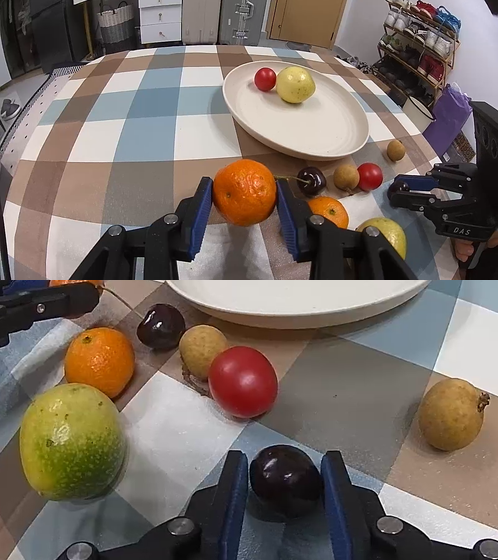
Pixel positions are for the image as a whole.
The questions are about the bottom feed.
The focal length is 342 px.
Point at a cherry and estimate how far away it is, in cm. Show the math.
Location: (160, 327)
Endpoints: (150, 348), (174, 306)
Apparent size = sqrt((174 - 150)^2 + (348 - 306)^2) = 48 px
Real size: about 2.9 cm
Depth = focal length * real size / apparent size = 342 * 2.9 / 48 = 20.7 cm
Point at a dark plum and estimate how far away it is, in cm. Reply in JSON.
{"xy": [286, 479], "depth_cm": 11.6}
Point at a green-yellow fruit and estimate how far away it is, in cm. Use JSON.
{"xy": [72, 441], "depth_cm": 11.5}
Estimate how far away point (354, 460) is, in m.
0.143
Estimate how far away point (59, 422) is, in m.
0.114
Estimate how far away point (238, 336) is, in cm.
20.2
